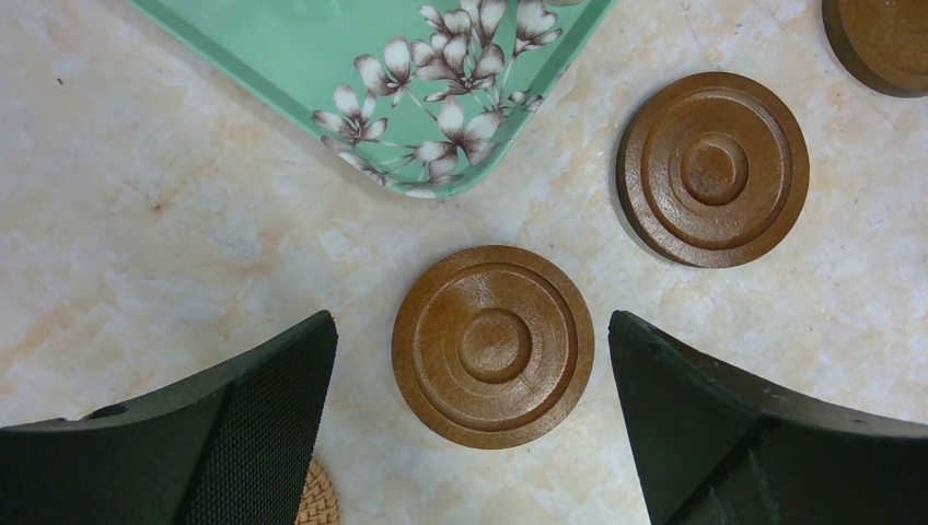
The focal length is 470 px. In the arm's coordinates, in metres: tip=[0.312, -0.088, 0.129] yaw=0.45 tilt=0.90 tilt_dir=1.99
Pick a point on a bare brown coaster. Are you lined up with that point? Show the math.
Bare brown coaster: at (874, 27)
Going straight down, the gripper lands at: (463, 305)
Offset right in the image ≈ 0.235 m
Offset up in the image ≈ 0.160 m
Image right, in the arm's axes = (cos(yaw), sin(yaw)) = (cos(0.45), sin(0.45)) = (0.900, 0.435)
Image up, in the arm's axes = (-sin(yaw), cos(yaw)) = (-0.435, 0.900)
Move = offset right × image right + offset up × image up = 0.235 × (0.900, 0.435) + 0.160 × (-0.435, 0.900) = (0.142, 0.246) m
New position = tip + move = (0.312, -0.088) + (0.142, 0.246) = (0.454, 0.158) m
Distance to move = √(0.142² + 0.246²) = 0.284 m
Lined up (within 0.02 m)? 0.284 ≥ 0.02, so no
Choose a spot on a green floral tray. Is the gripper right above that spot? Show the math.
Green floral tray: at (410, 81)
Going straight down, the gripper lands at: (463, 305)
Offset right in the image ≈ -0.029 m
Offset up in the image ≈ 0.119 m
Image right, in the arm's axes = (cos(yaw), sin(yaw)) = (cos(0.45), sin(0.45)) = (0.900, 0.435)
Image up, in the arm's axes = (-sin(yaw), cos(yaw)) = (-0.435, 0.900)
Move = offset right × image right + offset up × image up = -0.029 × (0.900, 0.435) + 0.119 × (-0.435, 0.900) = (-0.078, 0.094) m
New position = tip + move = (0.312, -0.088) + (-0.078, 0.094) = (0.234, 0.006) m
Distance to move = √((-0.078)² + 0.094²) = 0.122 m
Lined up (within 0.02 m)? 0.122 ≥ 0.02, so no
